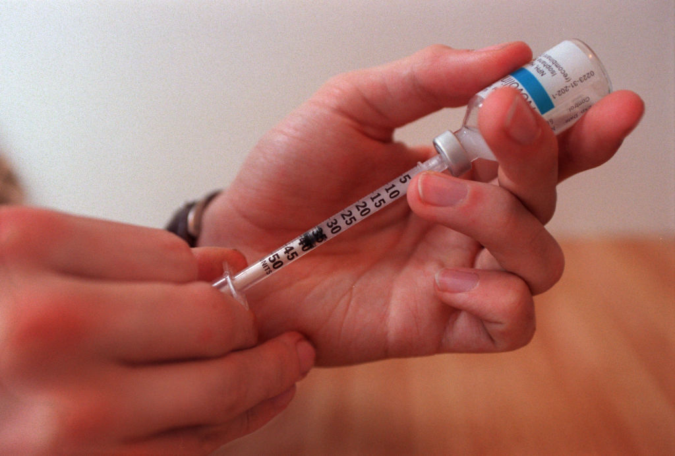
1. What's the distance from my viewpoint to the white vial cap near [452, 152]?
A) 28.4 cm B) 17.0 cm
B) 17.0 cm
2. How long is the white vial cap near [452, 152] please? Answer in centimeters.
1.4 cm
